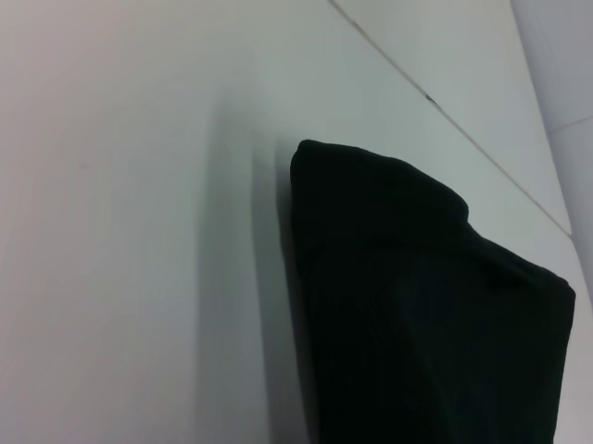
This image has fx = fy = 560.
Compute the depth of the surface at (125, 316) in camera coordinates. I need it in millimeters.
156 mm.
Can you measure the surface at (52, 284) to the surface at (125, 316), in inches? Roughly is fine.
1 in.
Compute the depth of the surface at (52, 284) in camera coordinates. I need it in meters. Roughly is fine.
0.14 m.
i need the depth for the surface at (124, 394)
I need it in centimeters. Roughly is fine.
15 cm.
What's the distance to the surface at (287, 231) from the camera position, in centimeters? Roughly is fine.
23 cm.
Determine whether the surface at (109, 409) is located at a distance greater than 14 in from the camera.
Nope.
